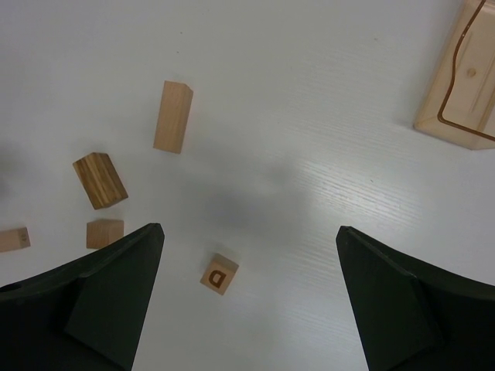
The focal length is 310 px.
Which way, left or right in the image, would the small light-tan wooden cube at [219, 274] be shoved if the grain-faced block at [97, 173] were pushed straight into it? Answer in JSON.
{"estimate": "right"}
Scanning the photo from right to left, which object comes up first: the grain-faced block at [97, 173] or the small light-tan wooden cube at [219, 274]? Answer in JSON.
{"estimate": "the small light-tan wooden cube"}
